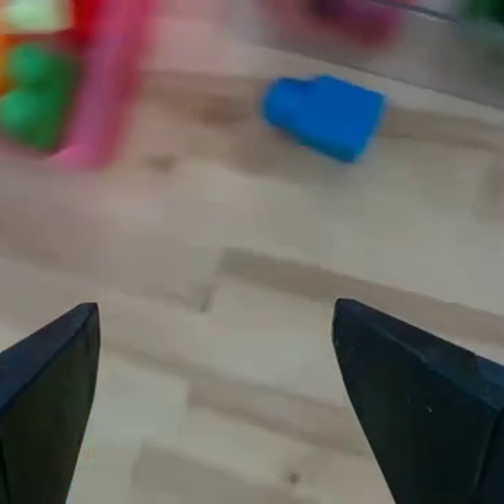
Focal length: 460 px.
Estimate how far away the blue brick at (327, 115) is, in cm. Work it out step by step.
Physical size: about 6.2 cm
Endpoints: (265, 94), (376, 132)
Size in pixels = sqrt((376 - 265)^2 + (132 - 94)^2) = 117 px
Distance from the camera = focal length * physical size / size in pixels = 460 * 6.2 / 117 = 24.4 cm
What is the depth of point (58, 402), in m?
0.077
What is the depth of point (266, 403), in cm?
26.9
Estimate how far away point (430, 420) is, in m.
0.077
